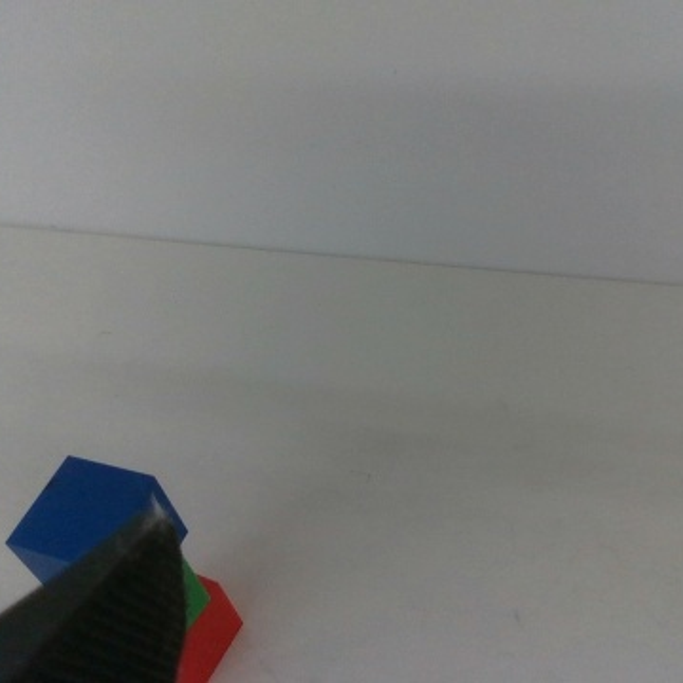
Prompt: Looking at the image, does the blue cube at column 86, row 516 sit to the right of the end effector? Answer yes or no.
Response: no

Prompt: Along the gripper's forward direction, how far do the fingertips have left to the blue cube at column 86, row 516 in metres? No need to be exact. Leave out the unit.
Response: 0.24

